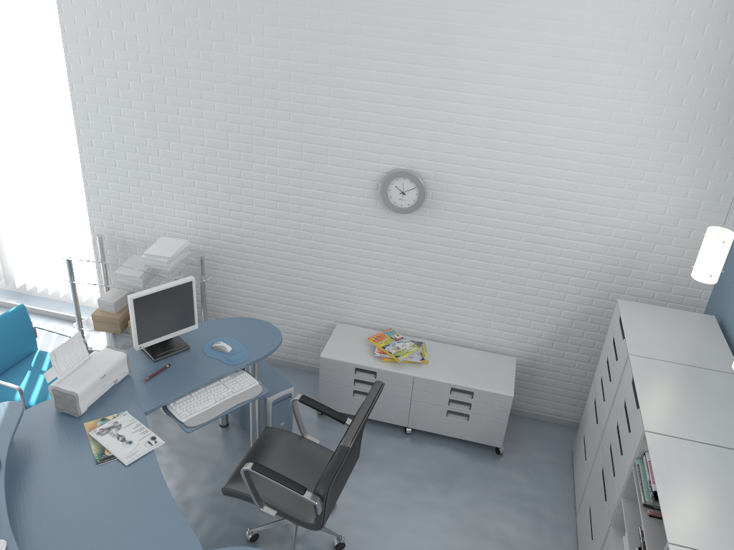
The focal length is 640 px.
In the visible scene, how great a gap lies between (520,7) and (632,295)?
1.81m

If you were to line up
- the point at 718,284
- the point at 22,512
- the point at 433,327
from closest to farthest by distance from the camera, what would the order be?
the point at 22,512, the point at 718,284, the point at 433,327

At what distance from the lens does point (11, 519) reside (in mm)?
2498

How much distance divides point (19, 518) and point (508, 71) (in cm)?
313

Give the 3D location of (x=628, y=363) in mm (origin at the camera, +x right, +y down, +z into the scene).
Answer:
(1277, 432, 3098)

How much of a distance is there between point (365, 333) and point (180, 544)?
2.11m

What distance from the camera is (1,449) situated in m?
2.63

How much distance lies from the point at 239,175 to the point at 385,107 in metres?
1.09

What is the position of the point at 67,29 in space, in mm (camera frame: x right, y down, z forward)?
(-1880, -1543, 3984)

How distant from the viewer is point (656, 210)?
361cm

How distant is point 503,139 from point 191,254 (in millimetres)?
2219

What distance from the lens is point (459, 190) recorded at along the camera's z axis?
3836 millimetres

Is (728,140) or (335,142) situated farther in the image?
(335,142)

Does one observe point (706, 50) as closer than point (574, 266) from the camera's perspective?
Yes

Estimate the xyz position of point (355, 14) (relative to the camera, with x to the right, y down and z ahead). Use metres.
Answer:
(-0.07, -1.45, 3.53)

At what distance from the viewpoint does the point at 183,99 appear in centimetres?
401

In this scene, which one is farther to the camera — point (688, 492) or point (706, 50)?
point (706, 50)

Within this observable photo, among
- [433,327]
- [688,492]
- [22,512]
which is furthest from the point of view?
[433,327]

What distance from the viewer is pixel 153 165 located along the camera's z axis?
14.0ft

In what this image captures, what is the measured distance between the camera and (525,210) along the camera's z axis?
3796mm

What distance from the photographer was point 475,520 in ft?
11.8

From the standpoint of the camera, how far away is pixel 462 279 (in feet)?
13.4

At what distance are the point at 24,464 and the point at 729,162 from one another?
376cm
